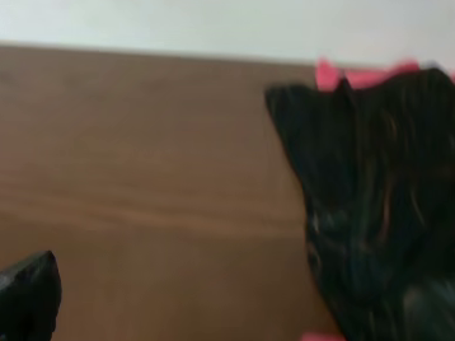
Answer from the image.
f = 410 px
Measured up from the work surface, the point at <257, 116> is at 0 millimeters.
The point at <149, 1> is 72 millimeters above the work surface.
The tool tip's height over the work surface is 162 millimeters.
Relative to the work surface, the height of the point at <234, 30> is 40 millimeters.
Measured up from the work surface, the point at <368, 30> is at 53 millimeters.
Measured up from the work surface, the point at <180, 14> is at 57 millimeters.
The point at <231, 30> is 40 millimeters above the work surface.
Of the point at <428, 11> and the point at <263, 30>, the point at <428, 11> is higher.
